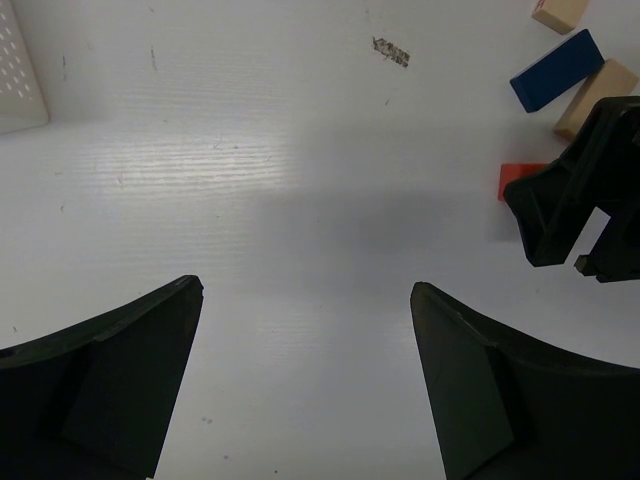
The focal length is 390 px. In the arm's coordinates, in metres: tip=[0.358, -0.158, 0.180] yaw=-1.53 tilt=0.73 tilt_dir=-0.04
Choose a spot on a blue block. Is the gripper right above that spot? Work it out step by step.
Blue block: pixel (576, 59)
Where the gripper would land: (297, 233)
Error right in the image ≈ 0.204 m
Error up in the image ≈ 0.133 m
Image right, in the arm's axes = (cos(yaw), sin(yaw)) = (cos(-1.53), sin(-1.53)) = (0.041, -0.999)
Image up, in the arm's axes = (-sin(yaw), cos(yaw)) = (0.999, 0.041)
Move = error right · image right + error up · image up = 0.204 · (0.041, -0.999) + 0.133 · (0.999, 0.041) = (0.141, -0.198) m
Goal = tip + move = (0.358, -0.158) + (0.141, -0.198) = (0.499, -0.356) m
Distance to move = √(0.141² + (-0.198)²) = 0.243 m
Lined up (within 0.02 m)? 0.243 ≥ 0.02, so no
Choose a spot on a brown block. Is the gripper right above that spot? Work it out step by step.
Brown block: pixel (561, 15)
Where the gripper would land: (297, 233)
Error right in the image ≈ 0.188 m
Error up in the image ≈ 0.161 m
Image right, in the arm's axes = (cos(yaw), sin(yaw)) = (cos(-1.53), sin(-1.53)) = (0.041, -0.999)
Image up, in the arm's axes = (-sin(yaw), cos(yaw)) = (0.999, 0.041)
Move = error right · image right + error up · image up = 0.188 · (0.041, -0.999) + 0.161 · (0.999, 0.041) = (0.169, -0.181) m
Goal = tip + move = (0.358, -0.158) + (0.169, -0.181) = (0.527, -0.339) m
Distance to move = √(0.169² + (-0.181)²) = 0.248 m
Lined up (within 0.02 m)? 0.248 ≥ 0.02, so no
